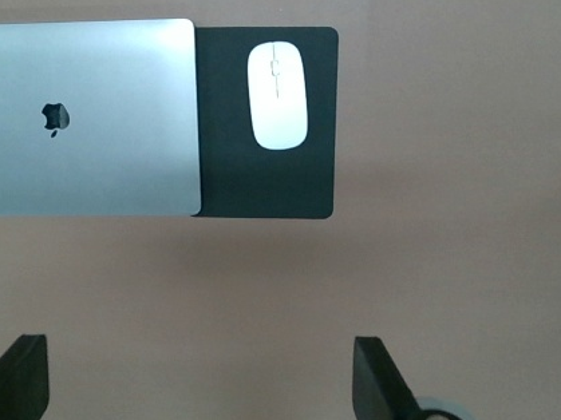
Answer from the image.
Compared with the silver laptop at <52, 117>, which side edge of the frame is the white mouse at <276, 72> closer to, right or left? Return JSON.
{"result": "right"}
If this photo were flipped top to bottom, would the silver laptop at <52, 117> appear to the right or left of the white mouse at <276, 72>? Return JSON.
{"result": "left"}
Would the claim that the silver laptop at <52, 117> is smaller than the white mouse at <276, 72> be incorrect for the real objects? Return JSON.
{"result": "yes"}
